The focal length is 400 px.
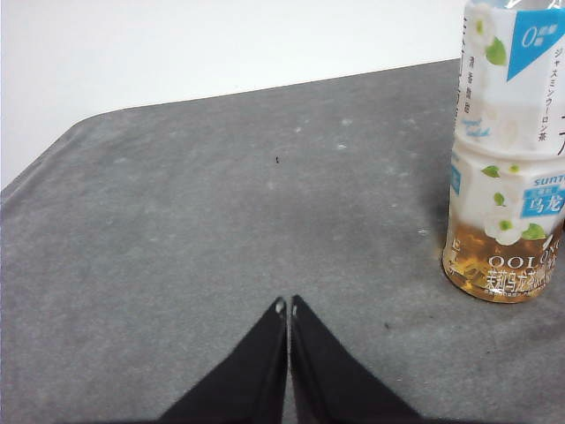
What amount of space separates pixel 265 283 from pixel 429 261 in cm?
12.0

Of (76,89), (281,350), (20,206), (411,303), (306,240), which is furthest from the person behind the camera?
(76,89)

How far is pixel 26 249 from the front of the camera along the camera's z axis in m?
0.38

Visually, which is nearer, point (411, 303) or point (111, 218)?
point (411, 303)

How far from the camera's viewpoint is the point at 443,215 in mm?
331

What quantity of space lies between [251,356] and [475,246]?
193 millimetres

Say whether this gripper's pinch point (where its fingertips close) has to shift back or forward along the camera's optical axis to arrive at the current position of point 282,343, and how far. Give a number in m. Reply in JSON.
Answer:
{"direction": "back", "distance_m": 0.022}

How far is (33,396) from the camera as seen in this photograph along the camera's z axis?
243 millimetres

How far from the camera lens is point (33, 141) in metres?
0.71

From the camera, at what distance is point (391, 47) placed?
0.64 m

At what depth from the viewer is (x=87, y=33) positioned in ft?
2.02

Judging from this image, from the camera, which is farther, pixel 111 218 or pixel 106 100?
pixel 106 100

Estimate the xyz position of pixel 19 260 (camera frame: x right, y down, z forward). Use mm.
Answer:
(-243, 43, 363)

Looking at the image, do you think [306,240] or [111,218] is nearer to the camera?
[306,240]

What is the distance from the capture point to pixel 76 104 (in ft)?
2.21

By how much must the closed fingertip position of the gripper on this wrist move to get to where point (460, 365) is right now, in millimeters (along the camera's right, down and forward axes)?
(93, 54, 98)

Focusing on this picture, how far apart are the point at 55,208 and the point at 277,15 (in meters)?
0.41

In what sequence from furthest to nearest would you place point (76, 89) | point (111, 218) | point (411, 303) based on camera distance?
point (76, 89) → point (111, 218) → point (411, 303)

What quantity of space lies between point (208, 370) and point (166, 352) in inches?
1.33

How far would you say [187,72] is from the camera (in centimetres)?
65.1

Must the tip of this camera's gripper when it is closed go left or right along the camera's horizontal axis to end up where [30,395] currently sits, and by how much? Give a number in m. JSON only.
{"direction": "left", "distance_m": 0.158}

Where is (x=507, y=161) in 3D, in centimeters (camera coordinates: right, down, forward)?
(10.8, -2.5, 20.0)

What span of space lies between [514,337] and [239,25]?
1.848ft

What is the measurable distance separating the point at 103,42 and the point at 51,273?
0.43m

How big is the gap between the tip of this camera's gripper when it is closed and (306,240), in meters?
0.21

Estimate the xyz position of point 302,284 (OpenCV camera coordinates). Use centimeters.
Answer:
(1.0, 5.2, 28.9)

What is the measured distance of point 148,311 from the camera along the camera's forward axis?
28.9 centimetres
